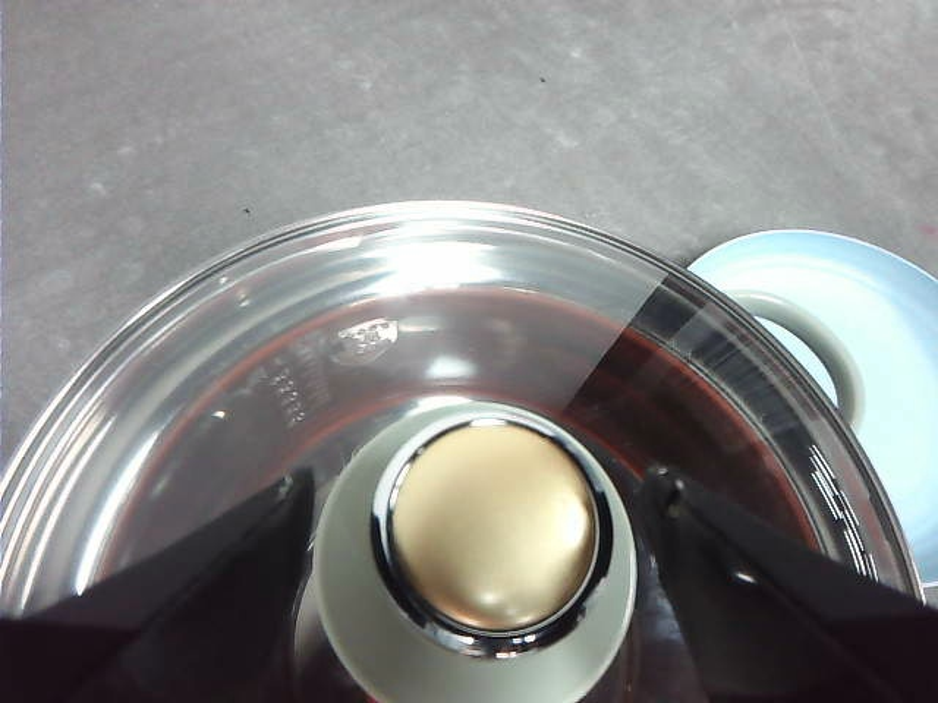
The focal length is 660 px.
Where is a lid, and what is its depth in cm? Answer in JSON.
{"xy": [359, 321], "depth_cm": 23.1}
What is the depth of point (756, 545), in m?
0.10
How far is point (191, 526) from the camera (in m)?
0.21
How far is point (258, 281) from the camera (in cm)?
22.0
